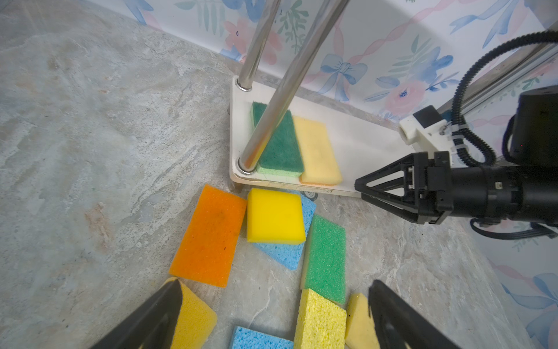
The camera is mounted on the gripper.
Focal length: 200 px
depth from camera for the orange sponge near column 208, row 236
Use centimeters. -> 25.4
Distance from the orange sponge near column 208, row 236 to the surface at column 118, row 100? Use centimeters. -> 25.1
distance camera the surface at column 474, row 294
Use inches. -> 18.4
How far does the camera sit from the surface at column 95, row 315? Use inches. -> 7.7
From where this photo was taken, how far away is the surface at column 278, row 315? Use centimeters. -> 26.5
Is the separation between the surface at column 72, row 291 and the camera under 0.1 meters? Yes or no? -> no
